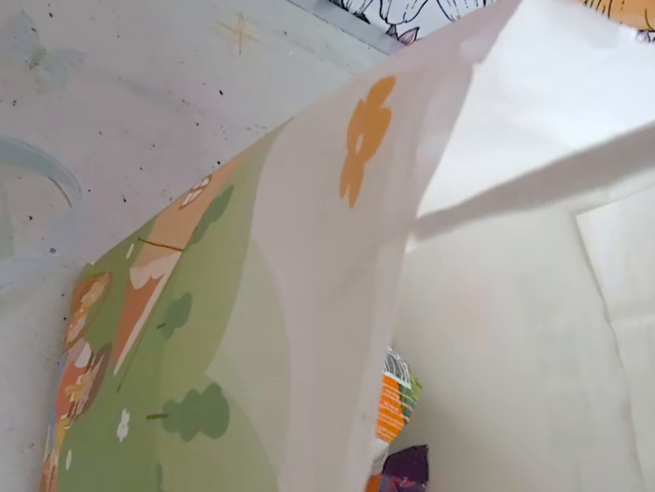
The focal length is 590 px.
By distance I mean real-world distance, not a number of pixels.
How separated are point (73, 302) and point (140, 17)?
190mm

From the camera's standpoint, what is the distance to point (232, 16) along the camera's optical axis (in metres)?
0.44

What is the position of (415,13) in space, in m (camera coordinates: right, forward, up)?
(0.080, 0.554, 0.199)

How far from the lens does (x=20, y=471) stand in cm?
27.3

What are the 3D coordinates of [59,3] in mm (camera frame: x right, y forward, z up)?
(-162, 359, 136)

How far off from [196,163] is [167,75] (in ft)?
0.19

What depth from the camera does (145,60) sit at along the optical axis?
0.38 m

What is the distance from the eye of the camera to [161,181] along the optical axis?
363 mm

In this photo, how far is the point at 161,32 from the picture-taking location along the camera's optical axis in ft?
1.30

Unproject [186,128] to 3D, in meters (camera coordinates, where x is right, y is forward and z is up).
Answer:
(-0.092, 0.386, 0.071)

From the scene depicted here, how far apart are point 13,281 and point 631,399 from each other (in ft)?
0.93

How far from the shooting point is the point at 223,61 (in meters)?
0.42

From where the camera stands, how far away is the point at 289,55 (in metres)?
0.46

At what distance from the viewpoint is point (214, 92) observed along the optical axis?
410 millimetres

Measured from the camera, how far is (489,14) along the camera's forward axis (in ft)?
0.41
